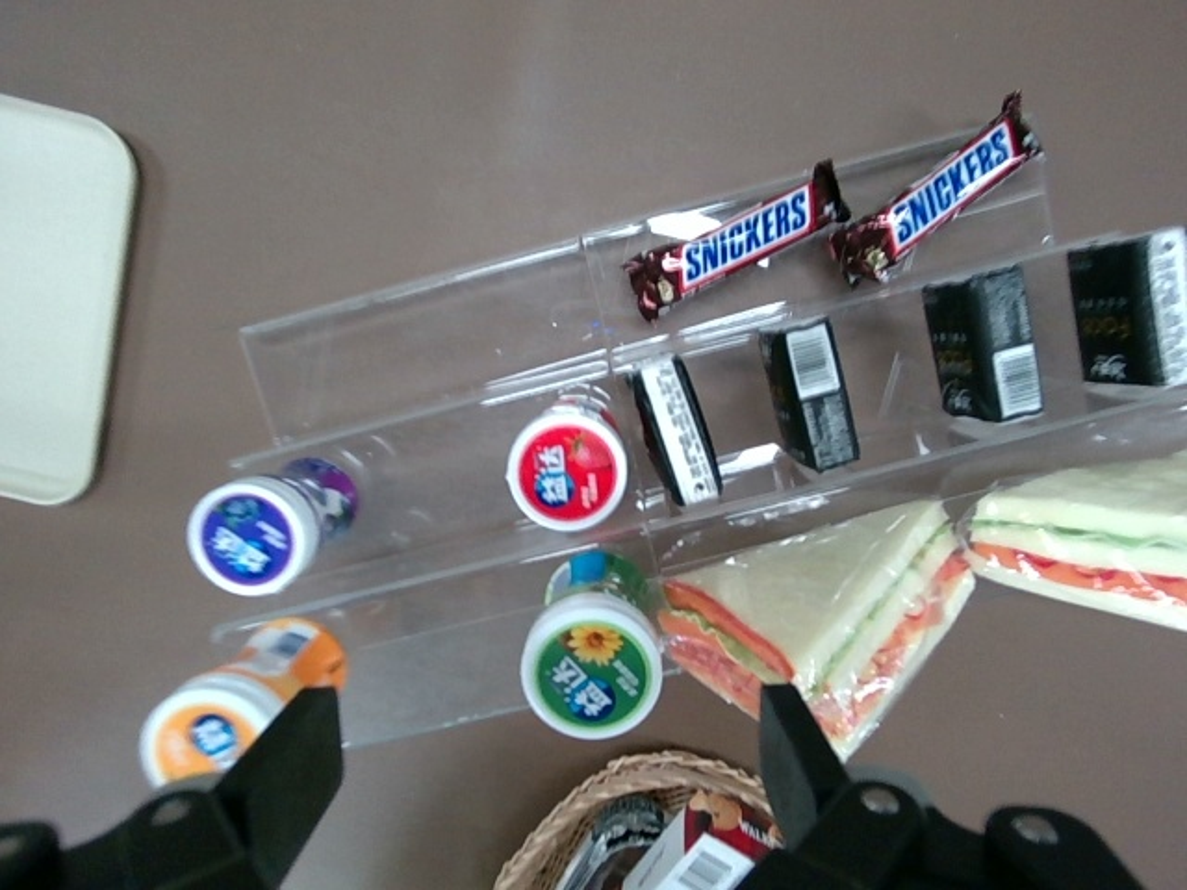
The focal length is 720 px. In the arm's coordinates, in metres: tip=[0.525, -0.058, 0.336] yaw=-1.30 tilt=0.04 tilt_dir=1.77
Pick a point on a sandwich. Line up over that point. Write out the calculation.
Sandwich: pixel (816, 612)
Going straight down, the gripper lands at: (597, 513)
Error right in the image ≈ 0.086 m
Error up in the image ≈ -0.027 m
Image right, in the arm's axes = (cos(yaw), sin(yaw)) = (cos(-1.30), sin(-1.30)) = (0.267, -0.964)
Image up, in the arm's axes = (-sin(yaw), cos(yaw)) = (0.964, 0.267)
Move = error right × image right + error up × image up = 0.086 × (0.267, -0.964) + (-0.027) × (0.964, 0.267) = (-0.003, -0.090) m
New position = tip + move = (0.525, -0.058) + (-0.003, -0.090) = (0.522, -0.148) m
Length of the move = √((-0.003)² + (-0.090)²) = 0.090 m
Lined up before the move (within 0.02 m)? 0.090 ≥ 0.02, so no
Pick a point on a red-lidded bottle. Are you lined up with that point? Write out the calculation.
Red-lidded bottle: pixel (568, 471)
Going straight down, the gripper lands at: (597, 513)
Error right in the image ≈ -0.013 m
Error up in the image ≈ 0.020 m
Image right, in the arm's axes = (cos(yaw), sin(yaw)) = (cos(-1.30), sin(-1.30)) = (0.267, -0.964)
Image up, in the arm's axes = (-sin(yaw), cos(yaw)) = (0.964, 0.267)
Move = error right × image right + error up × image up = -0.013 × (0.267, -0.964) + 0.020 × (0.964, 0.267) = (0.016, 0.018) m
New position = tip + move = (0.525, -0.058) + (0.016, 0.018) = (0.541, -0.040) m
Length of the move = √(0.016² + 0.018²) = 0.024 m
Lined up (within 0.02 m)? 0.024 ≥ 0.02, so no
